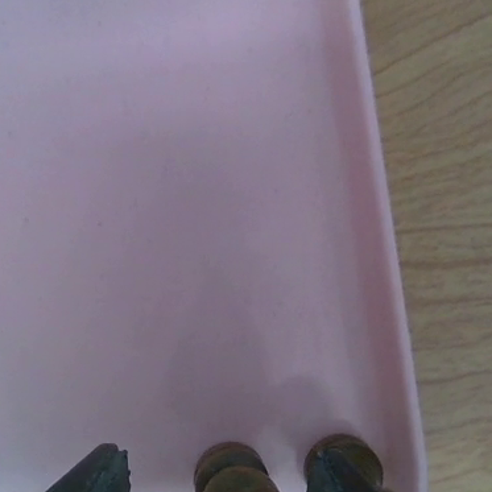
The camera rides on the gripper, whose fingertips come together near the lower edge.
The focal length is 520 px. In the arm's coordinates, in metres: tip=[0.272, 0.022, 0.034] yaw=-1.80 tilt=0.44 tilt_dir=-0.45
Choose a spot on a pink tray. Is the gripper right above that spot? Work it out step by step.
Pink tray: pixel (92, 219)
Where the gripper would land: (224, 477)
Offset right in the picture: about -0.027 m
Offset up in the picture: about 0.050 m
Picture right, in the arm's axes = (cos(yaw), sin(yaw)) = (cos(-1.80), sin(-1.80)) = (-0.227, -0.974)
Picture up, in the arm's axes = (-sin(yaw), cos(yaw)) = (0.974, -0.227)
Move = offset right * picture right + offset up * picture up = -0.027 * (-0.227, -0.974) + 0.050 * (0.974, -0.227) = (0.055, 0.015) m
New position = tip + move = (0.272, 0.022) + (0.055, 0.015) = (0.327, 0.037) m
Distance to move = sqrt(0.055^2 + 0.015^2) = 0.057 m
Lined up (within 0.02 m)? 0.057 >= 0.02, so no
